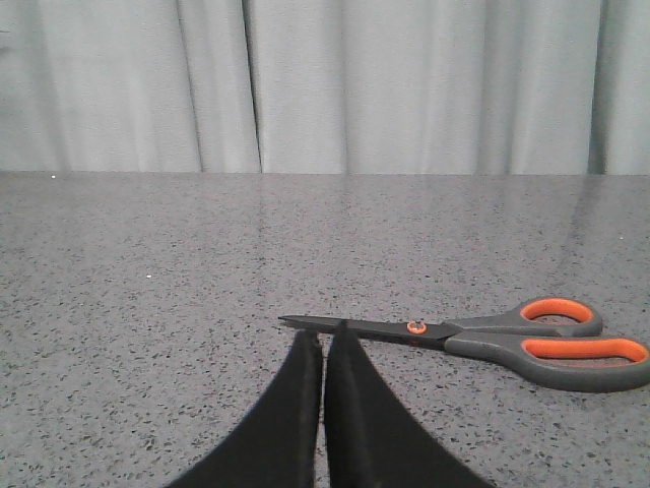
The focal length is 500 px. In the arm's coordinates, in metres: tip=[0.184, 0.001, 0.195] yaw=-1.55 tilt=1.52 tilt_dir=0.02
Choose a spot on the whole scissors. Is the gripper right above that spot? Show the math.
Whole scissors: pixel (488, 336)
Going straight down, the gripper lands: below the picture
Error right in the picture ≈ 0.094 m
Error up in the picture ≈ 0.135 m
Picture right, in the arm's axes = (cos(yaw), sin(yaw)) = (cos(-1.55), sin(-1.55)) = (0.021, -1.000)
Picture up, in the arm's axes = (-sin(yaw), cos(yaw)) = (1.000, 0.021)
Move = error right × picture right + error up × picture up = 0.094 × (0.021, -1.000) + 0.135 × (1.000, 0.021) = (0.137, -0.091) m
New position = tip + move = (0.184, 0.001) + (0.137, -0.091) = (0.321, -0.090) m
Distance to move = √(0.137² + (-0.091)²) = 0.164 m
Lined up (within 0.02 m)? 0.164 ≥ 0.02, so no
